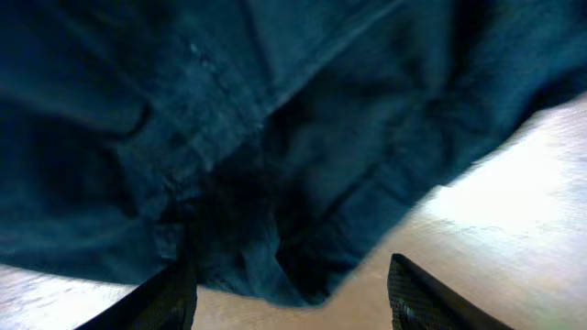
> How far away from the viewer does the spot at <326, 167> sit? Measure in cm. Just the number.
11.3
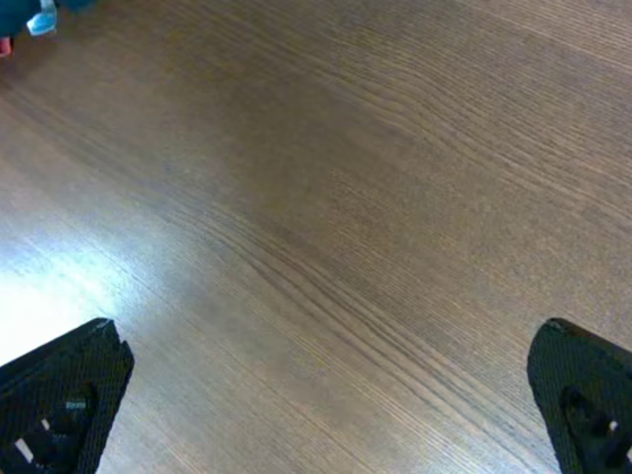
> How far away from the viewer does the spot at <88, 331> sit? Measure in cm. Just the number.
8.6
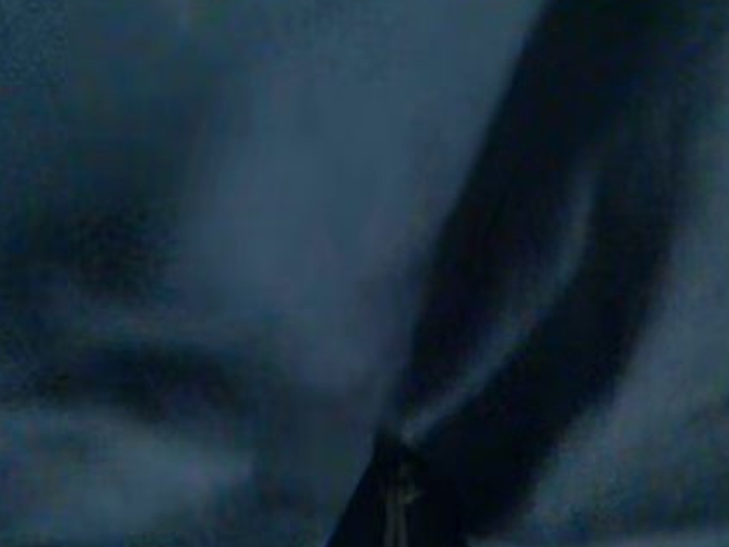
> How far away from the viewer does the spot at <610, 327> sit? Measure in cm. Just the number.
10.0
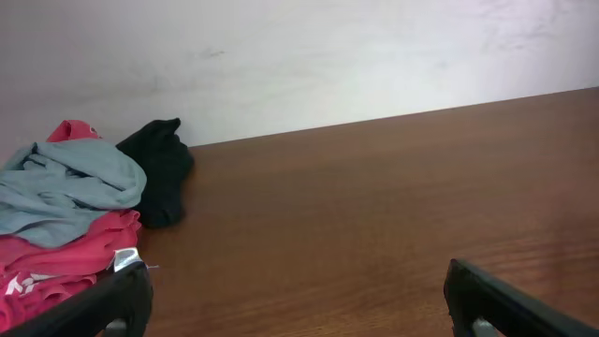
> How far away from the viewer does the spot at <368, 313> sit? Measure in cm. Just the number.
27.0
